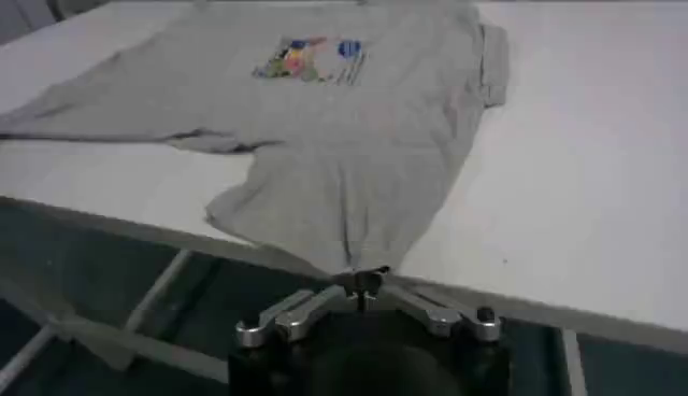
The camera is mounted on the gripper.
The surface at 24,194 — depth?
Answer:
337 mm
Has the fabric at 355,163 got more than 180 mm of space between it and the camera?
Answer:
yes
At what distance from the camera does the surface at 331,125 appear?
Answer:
365 mm
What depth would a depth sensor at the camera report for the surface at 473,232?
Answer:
257 mm
